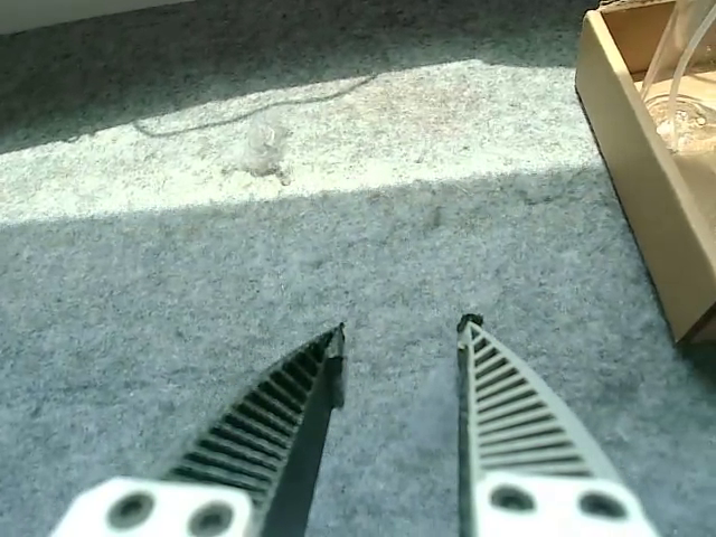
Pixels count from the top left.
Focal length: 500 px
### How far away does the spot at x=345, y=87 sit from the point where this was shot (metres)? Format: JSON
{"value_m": 0.291}

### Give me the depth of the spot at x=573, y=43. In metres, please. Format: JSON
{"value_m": 0.280}

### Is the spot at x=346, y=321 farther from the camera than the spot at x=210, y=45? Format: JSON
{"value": false}

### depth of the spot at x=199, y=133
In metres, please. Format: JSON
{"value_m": 0.290}

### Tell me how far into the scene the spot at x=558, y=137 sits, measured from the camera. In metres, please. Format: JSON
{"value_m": 0.247}

